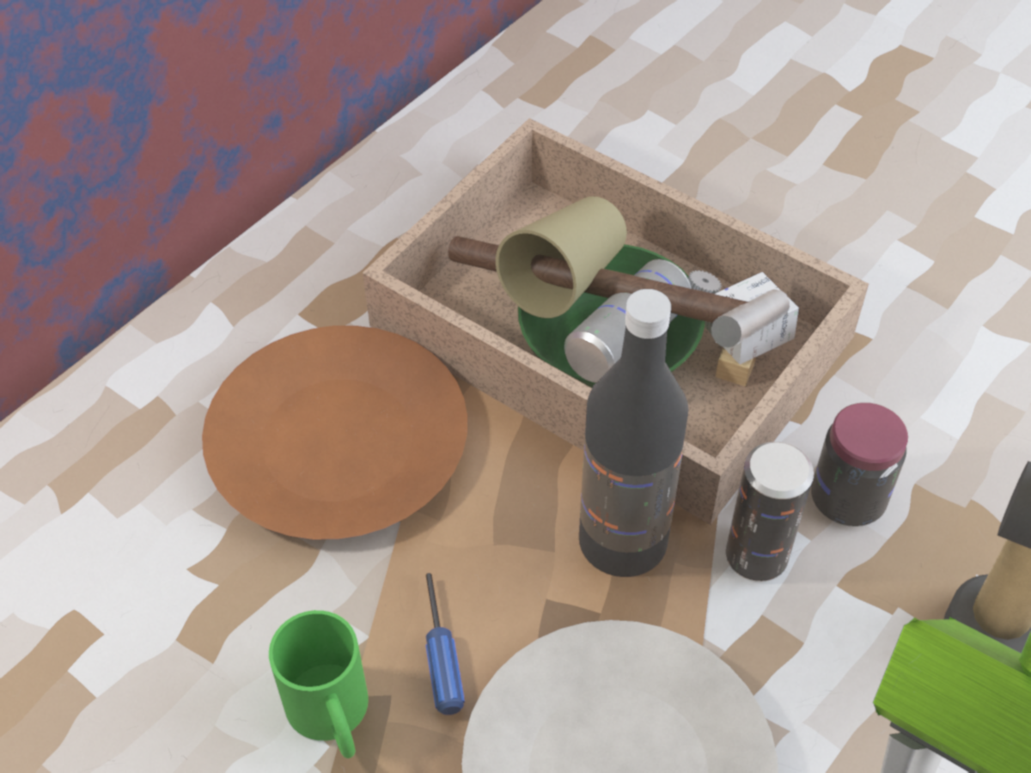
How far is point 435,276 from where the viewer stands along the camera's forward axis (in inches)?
54.23

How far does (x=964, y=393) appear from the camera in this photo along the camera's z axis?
4.241 ft

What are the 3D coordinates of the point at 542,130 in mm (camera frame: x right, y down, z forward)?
(27, -256, 1401)

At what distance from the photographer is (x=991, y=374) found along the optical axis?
1.307m

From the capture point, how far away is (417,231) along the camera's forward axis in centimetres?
131.6

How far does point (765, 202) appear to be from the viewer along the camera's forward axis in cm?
144.5

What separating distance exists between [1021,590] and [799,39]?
788 mm

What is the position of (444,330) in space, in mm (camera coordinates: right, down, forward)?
(-64, -51, 1262)

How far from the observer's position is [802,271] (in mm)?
1298

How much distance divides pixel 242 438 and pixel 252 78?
388 mm

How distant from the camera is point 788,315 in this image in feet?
4.121

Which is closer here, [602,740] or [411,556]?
[602,740]

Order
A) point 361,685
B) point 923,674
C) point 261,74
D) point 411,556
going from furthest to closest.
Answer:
point 261,74 → point 411,556 → point 361,685 → point 923,674

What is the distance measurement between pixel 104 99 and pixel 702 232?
22.26 inches

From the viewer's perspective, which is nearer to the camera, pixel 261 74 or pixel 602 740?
pixel 602 740

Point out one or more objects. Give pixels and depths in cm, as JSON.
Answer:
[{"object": "hammer", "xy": [683, 299], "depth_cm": 121.5}, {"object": "screwdriver", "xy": [442, 662], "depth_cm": 110.2}]

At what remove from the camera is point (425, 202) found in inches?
56.96

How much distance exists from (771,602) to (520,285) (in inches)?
14.13
